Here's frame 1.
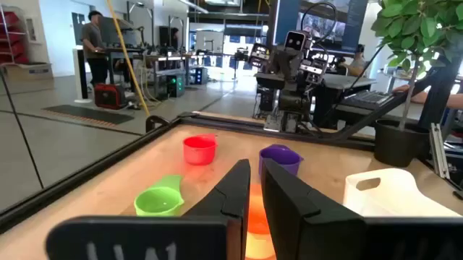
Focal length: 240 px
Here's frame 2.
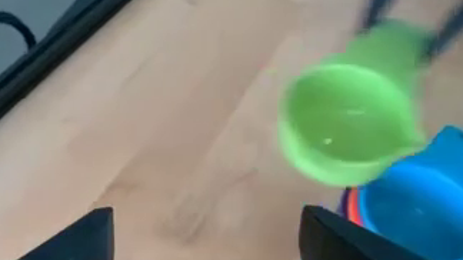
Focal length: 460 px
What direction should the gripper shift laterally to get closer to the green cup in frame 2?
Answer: right
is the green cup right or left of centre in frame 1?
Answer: left
